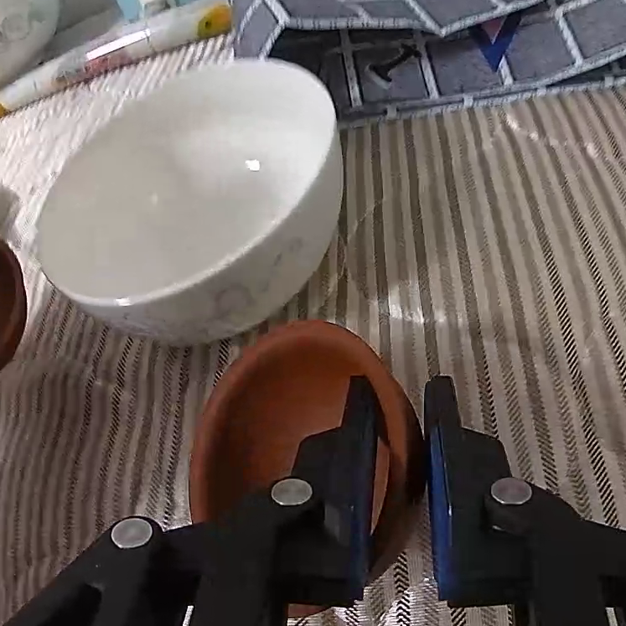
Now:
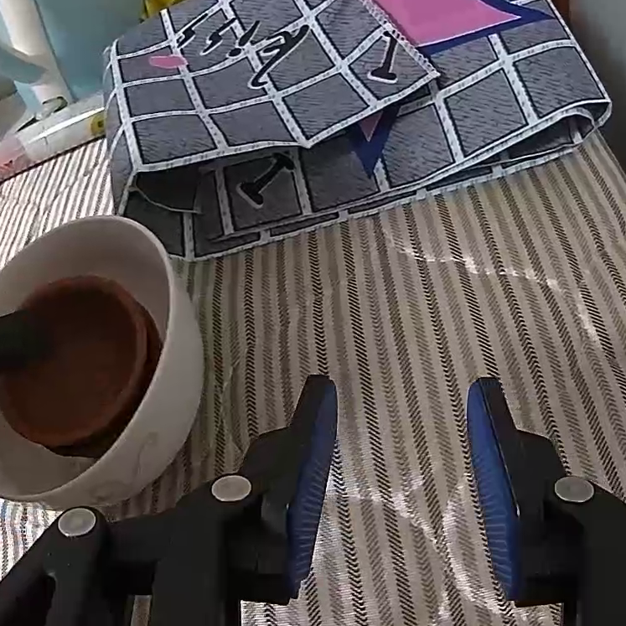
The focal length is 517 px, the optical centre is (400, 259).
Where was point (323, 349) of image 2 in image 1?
[456, 209]
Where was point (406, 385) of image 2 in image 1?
[540, 242]
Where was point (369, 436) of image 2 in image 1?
[503, 286]
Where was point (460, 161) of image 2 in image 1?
[579, 63]
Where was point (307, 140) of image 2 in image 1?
[441, 28]
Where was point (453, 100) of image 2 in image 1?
[571, 14]
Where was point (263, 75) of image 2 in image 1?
out of view
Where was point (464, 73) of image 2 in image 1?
out of view
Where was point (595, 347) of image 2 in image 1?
out of view
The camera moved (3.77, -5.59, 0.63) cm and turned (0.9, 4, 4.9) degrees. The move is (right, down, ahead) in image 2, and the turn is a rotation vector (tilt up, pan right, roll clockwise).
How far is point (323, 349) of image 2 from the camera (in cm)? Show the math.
Same point in image 1: (456, 209)
Lens distortion: small
Corrected for the turn = (456, 209) rotated by (-0.9, -4, -4.9) degrees = (416, 214)
Disparity in y = 214 - 349 = -135 px
Pixels from centre = 214 - 259 = -45 px
Depth = (focal length · move down - pixels from centre · move ahead) / disparity = (517 · (-5.59) - (-45) · 0.63) / (-135) = (-2890.03 - (-28.35)) / (-135) = -2861.68 / (-135) = 21.2 cm
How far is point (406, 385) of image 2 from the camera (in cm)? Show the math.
Same point in image 1: (540, 242)
Lens distortion: small
Corrected for the turn = (540, 242) rotated by (-0.9, -4, -4.9) degrees = (500, 240)
Disparity in y = 240 - 385 = -145 px
Pixels from centre = 240 - 259 = -19 px
Depth = (focal length · move down - pixels from centre · move ahead) / disparity = (517 · (-5.59) - (-19) · 0.63) / (-145) = (-2890.03 - (-11.97)) / (-145) = -2878.06 / (-145) = 19.8 cm
